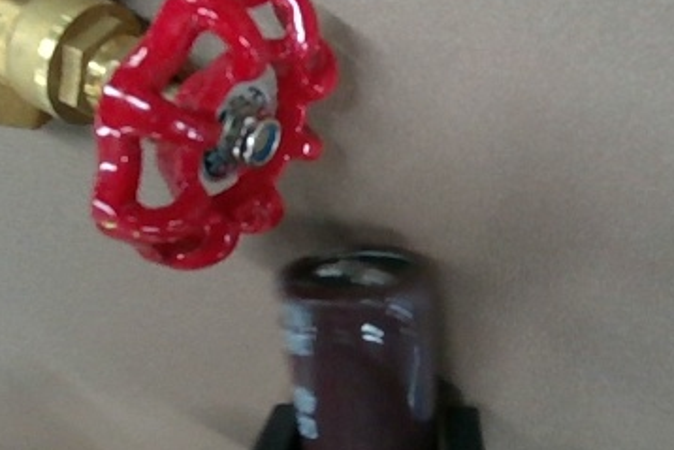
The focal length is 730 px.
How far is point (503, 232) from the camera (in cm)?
14.9
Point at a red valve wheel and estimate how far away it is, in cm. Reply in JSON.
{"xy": [215, 134], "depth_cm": 10.6}
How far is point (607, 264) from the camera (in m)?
0.149
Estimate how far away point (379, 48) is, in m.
0.142
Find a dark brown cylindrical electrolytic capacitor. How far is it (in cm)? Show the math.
Location: (362, 321)
Edge pixels: (297, 426), (436, 411)
Span in pixels = √((436 − 297)² + (426 − 411)²) = 140 px
Real span ≈ 2.7 cm
Depth = focal length × real span / span in pixels = 730 × 2.7 / 140 = 14.1 cm
